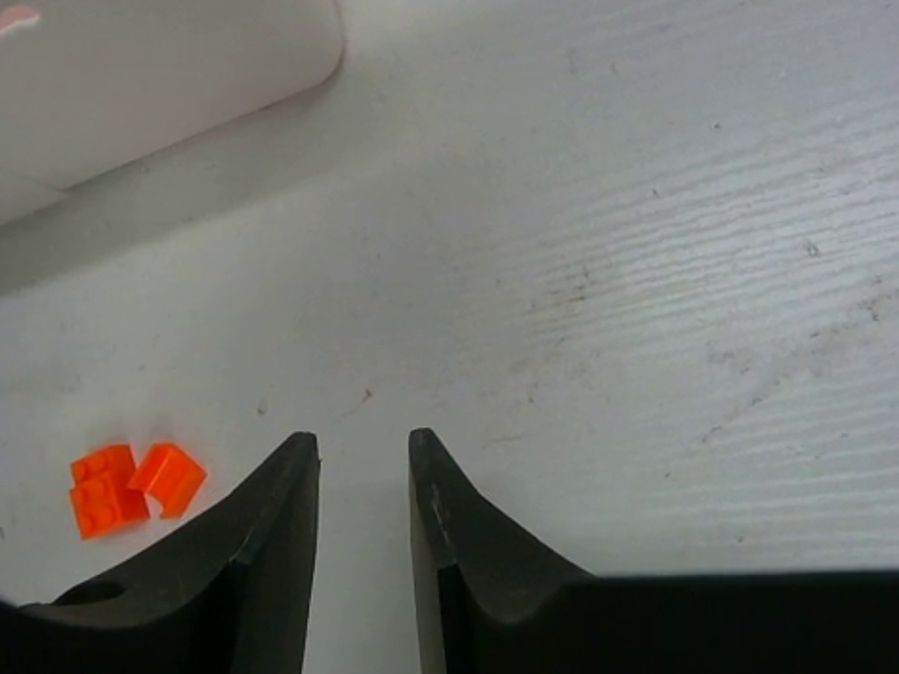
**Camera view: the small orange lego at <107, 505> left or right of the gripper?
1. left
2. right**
1. left

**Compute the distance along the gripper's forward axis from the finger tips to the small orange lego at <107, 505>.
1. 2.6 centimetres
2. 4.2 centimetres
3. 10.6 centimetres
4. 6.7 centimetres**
1. 2.6 centimetres

